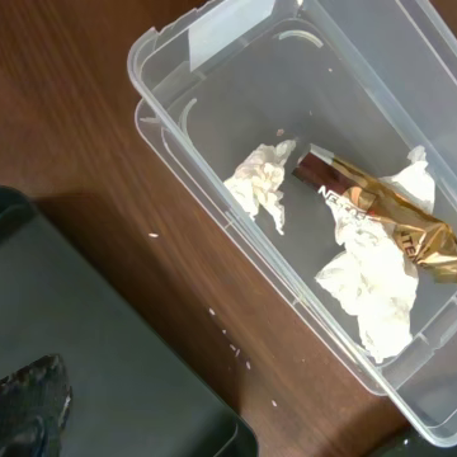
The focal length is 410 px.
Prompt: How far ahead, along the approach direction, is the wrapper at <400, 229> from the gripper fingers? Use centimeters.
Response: 22.6 cm

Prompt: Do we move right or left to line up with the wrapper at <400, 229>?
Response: right

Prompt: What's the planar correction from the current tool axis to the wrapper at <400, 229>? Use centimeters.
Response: 10.1 cm to the right, 7.2 cm down

